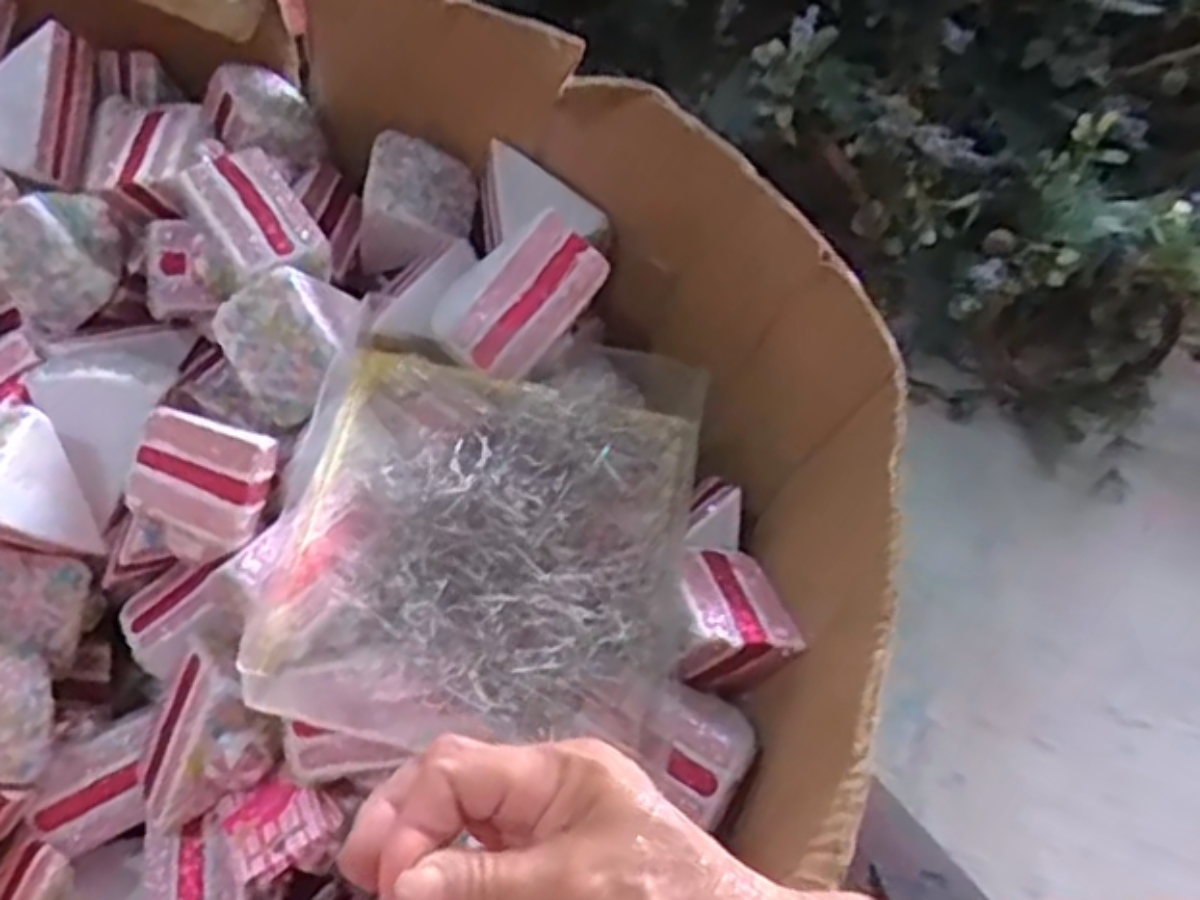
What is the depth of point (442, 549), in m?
0.48
